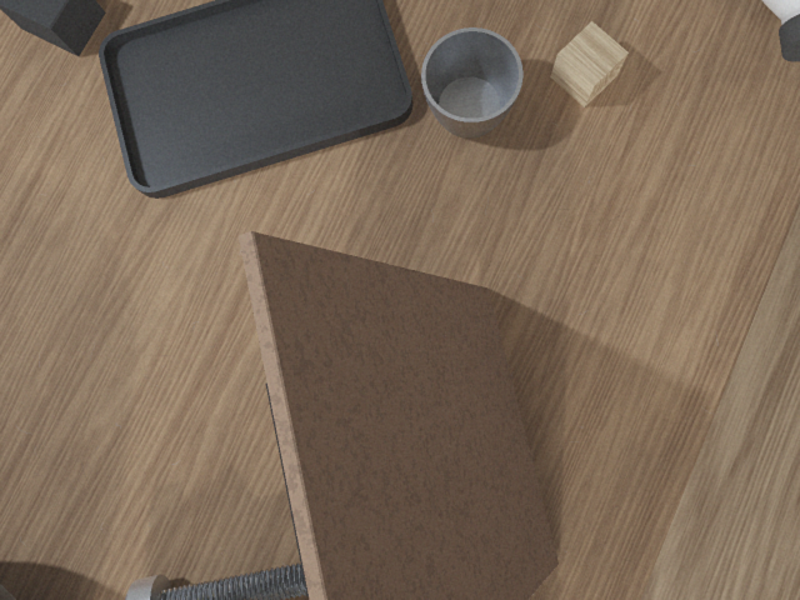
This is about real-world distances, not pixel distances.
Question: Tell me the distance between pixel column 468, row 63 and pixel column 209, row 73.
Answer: Approx. 146 mm.

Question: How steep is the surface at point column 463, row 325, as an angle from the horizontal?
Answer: Approx. 67°.

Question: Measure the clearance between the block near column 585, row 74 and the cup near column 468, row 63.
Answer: Approx. 24 mm.

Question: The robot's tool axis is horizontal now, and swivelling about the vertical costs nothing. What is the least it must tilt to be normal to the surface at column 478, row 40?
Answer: Approx. 6°.

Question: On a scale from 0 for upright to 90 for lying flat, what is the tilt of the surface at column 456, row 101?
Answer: Approx. 90°.

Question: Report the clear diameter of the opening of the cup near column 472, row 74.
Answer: Approx. 47 mm.

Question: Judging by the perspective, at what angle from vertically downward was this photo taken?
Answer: Approx. 10°.

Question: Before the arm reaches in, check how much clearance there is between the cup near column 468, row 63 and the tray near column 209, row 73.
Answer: Approx. 10 mm.

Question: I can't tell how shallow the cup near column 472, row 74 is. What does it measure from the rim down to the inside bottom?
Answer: Approx. 36 mm.

